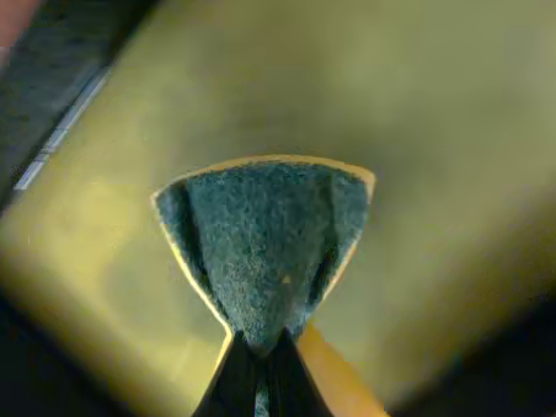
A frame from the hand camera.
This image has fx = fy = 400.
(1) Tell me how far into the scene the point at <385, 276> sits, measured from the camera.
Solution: 0.16 meters
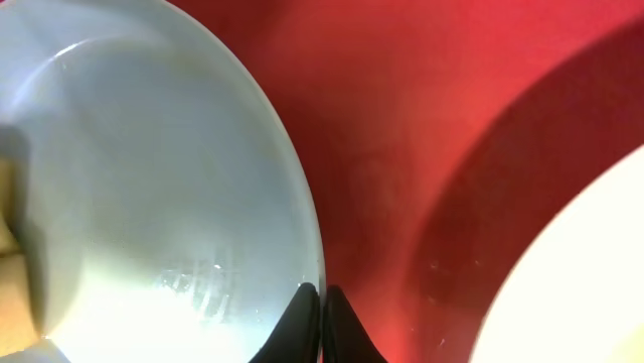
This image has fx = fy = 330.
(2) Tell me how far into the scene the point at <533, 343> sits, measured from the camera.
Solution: 0.09 meters
